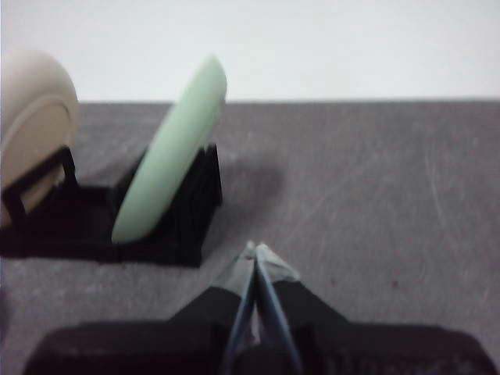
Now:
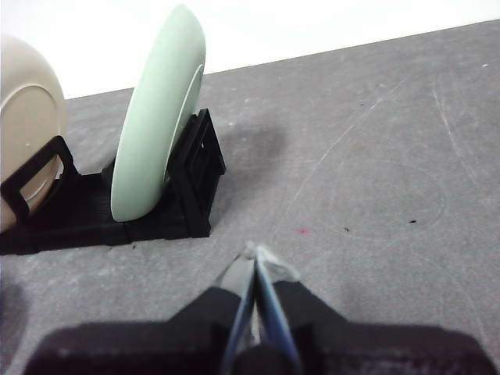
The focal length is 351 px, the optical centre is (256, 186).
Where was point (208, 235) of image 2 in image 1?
[198, 266]
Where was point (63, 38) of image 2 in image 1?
[81, 47]
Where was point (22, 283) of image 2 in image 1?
[6, 288]
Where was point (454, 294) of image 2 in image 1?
hidden
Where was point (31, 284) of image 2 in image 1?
[16, 291]
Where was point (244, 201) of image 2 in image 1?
[237, 238]
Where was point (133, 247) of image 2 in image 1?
[122, 268]
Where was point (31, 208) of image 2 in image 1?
[27, 213]
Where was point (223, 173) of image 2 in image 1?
[220, 205]
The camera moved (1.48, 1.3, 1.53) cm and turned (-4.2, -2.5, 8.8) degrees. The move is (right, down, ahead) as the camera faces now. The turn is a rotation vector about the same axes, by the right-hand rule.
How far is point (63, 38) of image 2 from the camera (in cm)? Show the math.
Match in image 1: (81, 47)
Lens distortion: small
Without the rotation = (81, 47) rotated by (4.2, 2.5, -8.8) degrees = (74, 48)
Disparity in x = 74 − 63 = 11 px
Pixels from centre = 74 − 256 = -182 px
Depth = (focal length × move right − pixels from centre × move ahead) ÷ disparity = (351 × 1.48 − (-182) × 1.53) ÷ 11 = (519.48 − (-278.46)) ÷ 11 = 797.94 ÷ 11 = 72.5 cm
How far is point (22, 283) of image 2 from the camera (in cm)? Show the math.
Match in image 1: (6, 288)
Lens distortion: small
Without the rotation = (6, 288) rotated by (4.2, 2.5, -8.8) degrees = (49, 292)
Disparity in x = 49 − 22 = 27 px
Pixels from centre = 49 − 256 = -207 px
Depth = (focal length × move right − pixels from centre × move ahead) ÷ disparity = (351 × 1.48 − (-207) × 1.53) ÷ 27 = (519.48 − (-316.71)) ÷ 27 = 836.19 ÷ 27 = 31.0 cm
